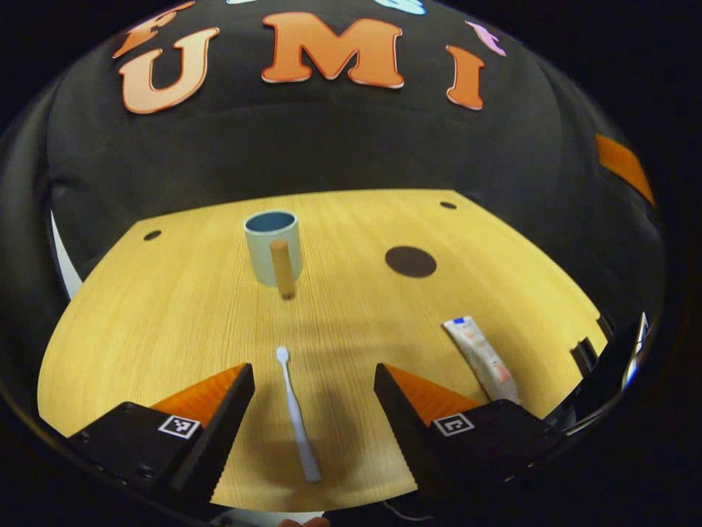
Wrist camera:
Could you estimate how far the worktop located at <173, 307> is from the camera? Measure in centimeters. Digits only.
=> 25.9
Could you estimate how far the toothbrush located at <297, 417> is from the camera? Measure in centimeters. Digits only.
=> 16.8
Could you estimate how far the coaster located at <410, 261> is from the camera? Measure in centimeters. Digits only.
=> 39.9
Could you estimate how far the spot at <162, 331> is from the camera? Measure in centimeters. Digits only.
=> 22.2
